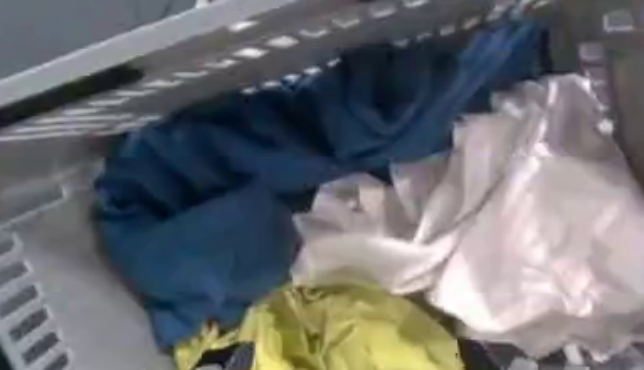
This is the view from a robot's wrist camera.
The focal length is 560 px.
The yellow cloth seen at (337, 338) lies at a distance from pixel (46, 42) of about 43.3 cm.
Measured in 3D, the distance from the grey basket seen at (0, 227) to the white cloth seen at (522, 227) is 39.1 cm.
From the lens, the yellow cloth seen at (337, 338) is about 51.4 cm away.
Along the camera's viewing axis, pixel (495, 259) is 44.1 cm out.
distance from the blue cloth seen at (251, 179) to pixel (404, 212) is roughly 14.1 cm
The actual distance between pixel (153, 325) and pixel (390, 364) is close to 23.2 cm.
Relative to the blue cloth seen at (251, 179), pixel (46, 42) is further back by 9.8 cm.
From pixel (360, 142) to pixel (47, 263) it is 27.0 cm.
